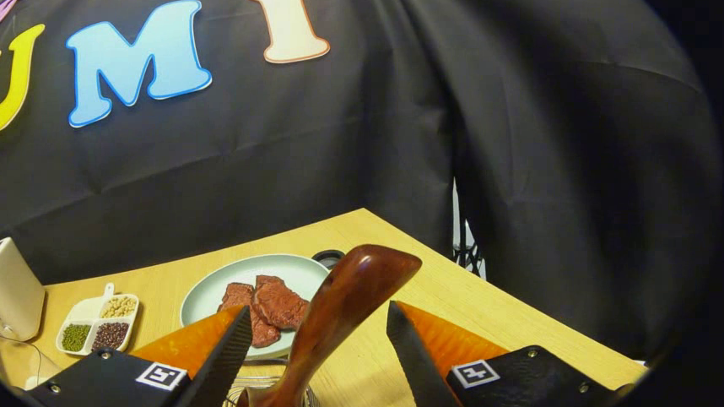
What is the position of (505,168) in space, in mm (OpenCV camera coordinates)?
(344, -89, 579)

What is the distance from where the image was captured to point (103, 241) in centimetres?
37.6

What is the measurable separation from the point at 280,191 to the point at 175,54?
428 millimetres

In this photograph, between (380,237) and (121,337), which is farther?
(380,237)

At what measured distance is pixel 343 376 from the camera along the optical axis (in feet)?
0.664

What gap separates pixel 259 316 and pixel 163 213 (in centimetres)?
37.3

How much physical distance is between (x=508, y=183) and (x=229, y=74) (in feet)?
2.248

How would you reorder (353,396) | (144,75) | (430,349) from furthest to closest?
(144,75)
(353,396)
(430,349)

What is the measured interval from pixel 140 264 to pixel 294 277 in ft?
1.345

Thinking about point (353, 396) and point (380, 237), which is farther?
point (380, 237)

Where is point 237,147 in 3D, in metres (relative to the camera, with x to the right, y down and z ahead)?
(-0.253, -0.132, 0.506)

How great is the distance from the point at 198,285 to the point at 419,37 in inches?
31.81

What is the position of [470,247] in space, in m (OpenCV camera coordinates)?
(0.341, 0.155, 0.790)

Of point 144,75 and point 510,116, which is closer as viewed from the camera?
point 144,75

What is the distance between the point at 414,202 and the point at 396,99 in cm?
30.1

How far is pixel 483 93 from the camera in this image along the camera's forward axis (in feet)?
1.836

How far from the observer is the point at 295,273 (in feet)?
1.118

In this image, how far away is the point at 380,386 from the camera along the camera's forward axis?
0.189 meters

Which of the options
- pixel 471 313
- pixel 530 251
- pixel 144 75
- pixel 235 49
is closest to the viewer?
pixel 471 313

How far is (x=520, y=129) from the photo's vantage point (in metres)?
0.535

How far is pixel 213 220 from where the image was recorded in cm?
50.9

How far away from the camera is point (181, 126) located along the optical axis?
1.428 ft

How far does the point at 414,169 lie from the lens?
678mm
